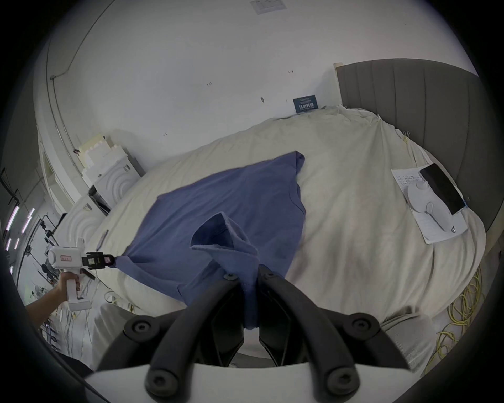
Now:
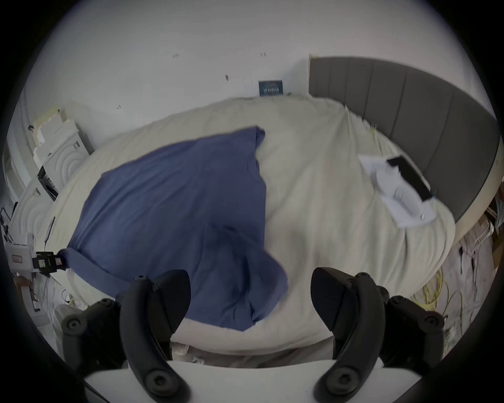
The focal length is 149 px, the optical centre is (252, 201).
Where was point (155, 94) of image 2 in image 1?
[198, 121]
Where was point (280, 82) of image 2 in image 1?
[313, 97]
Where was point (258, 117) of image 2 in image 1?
[297, 140]
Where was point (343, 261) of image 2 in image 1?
[368, 280]
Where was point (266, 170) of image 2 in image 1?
[306, 195]
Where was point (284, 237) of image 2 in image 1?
[319, 257]
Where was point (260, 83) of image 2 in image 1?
[294, 100]
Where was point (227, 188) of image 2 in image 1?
[272, 214]
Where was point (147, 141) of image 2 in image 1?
[197, 167]
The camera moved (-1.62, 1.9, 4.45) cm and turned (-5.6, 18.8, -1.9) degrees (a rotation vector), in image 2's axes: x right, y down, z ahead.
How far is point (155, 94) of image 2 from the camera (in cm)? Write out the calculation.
Match in image 1: (198, 121)
Lens distortion: too large to triangulate
Depth ~ 80.1 cm
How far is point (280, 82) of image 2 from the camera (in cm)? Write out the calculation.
Match in image 1: (313, 97)
Lens distortion: too large to triangulate
Depth ~ 86.2 cm
